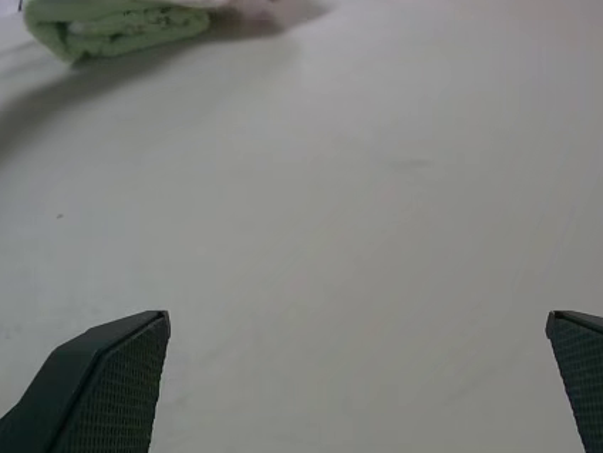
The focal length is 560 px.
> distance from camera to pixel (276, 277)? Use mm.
238 millimetres
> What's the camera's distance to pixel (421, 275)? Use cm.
22.5 centimetres
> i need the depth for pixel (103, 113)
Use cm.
37.2 centimetres
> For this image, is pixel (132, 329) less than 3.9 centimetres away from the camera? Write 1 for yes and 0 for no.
0
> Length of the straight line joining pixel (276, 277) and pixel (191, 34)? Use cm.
28.8 centimetres
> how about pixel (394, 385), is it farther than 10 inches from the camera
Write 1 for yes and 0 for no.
0
